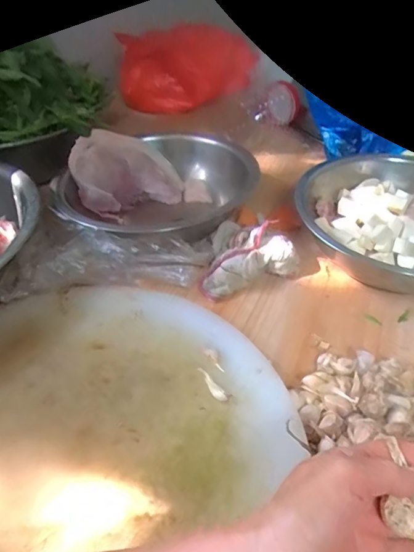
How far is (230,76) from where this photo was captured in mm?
935

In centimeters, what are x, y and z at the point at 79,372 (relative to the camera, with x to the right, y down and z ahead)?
(-12.6, 9.6, 41.4)

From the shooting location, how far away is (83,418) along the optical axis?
380mm

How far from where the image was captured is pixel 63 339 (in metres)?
0.443

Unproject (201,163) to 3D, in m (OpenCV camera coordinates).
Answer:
(-0.008, -0.176, 0.653)

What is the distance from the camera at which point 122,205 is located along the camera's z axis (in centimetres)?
67.2

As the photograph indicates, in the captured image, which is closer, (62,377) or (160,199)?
(62,377)

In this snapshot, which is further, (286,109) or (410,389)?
(286,109)

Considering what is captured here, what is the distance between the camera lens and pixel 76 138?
0.603m

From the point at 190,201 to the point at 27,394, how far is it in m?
0.389

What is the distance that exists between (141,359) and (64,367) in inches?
2.99

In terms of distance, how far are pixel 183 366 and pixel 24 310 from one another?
0.195 meters

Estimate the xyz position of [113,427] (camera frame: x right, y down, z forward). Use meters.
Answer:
(-0.084, 0.136, 0.376)

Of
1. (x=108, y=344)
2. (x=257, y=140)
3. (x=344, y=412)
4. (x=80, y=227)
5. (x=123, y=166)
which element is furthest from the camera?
(x=257, y=140)

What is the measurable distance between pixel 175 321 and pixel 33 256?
192 millimetres

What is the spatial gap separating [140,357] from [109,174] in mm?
328

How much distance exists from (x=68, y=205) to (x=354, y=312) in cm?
39.3

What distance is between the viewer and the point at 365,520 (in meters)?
0.267

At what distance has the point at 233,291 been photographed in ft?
1.743

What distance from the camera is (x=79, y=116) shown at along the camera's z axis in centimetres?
62.2

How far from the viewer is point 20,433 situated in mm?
375

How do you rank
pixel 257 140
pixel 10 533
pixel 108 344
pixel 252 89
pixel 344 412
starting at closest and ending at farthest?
pixel 10 533
pixel 344 412
pixel 108 344
pixel 257 140
pixel 252 89

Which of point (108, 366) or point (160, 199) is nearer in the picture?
point (108, 366)
